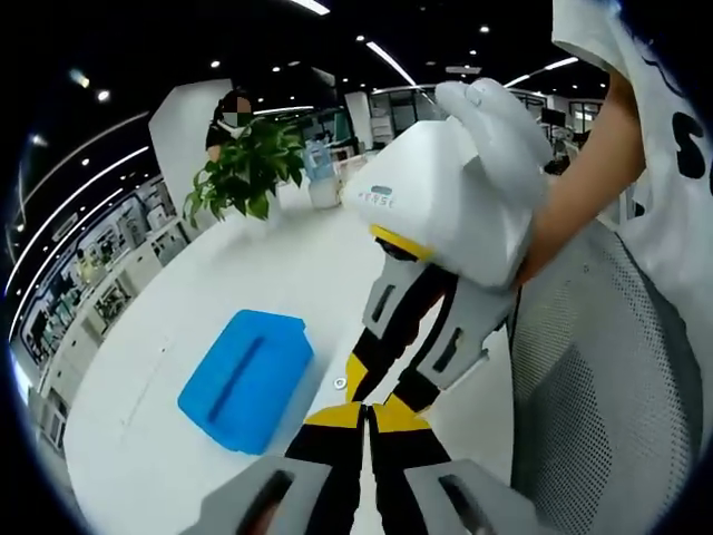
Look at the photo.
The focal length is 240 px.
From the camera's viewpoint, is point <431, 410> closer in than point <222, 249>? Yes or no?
yes
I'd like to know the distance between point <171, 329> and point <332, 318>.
The distance of point <171, 329> from point <332, 318> is about 15.9 inches.
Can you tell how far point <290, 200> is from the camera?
Relative to the camera, point <290, 200> sits at a depth of 35.0 inches.
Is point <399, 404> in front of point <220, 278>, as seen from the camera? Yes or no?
yes
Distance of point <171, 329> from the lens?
The camera depth at point <171, 329> is 15.2 inches.
